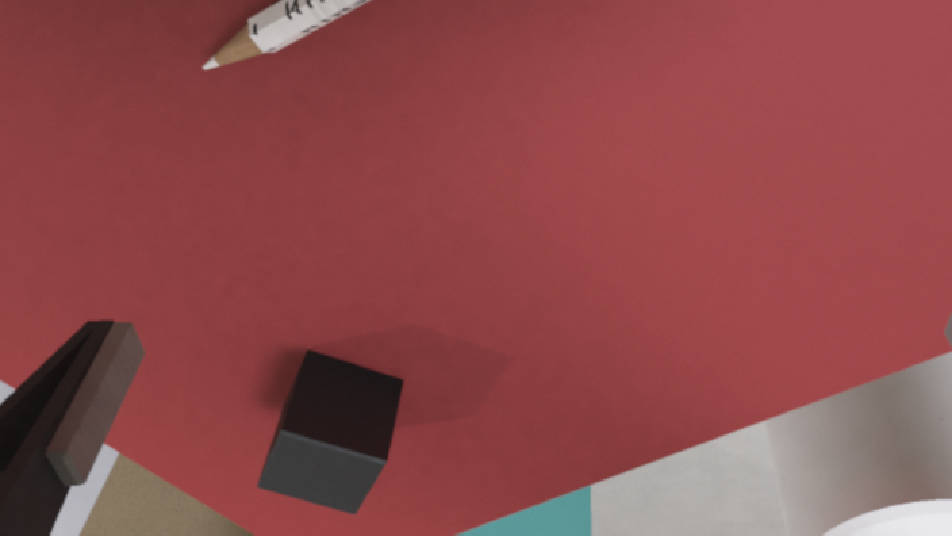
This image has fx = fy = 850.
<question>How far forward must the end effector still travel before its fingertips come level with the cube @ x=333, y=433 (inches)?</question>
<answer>3.6 in.</answer>
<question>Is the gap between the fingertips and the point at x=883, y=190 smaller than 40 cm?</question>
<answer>Yep.</answer>
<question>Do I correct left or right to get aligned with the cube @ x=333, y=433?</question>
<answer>Left.</answer>
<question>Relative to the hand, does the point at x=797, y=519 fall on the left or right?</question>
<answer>Right.</answer>
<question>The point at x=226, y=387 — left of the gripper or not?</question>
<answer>Yep.</answer>
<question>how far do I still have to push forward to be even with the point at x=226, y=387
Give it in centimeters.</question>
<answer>12.3 cm.</answer>
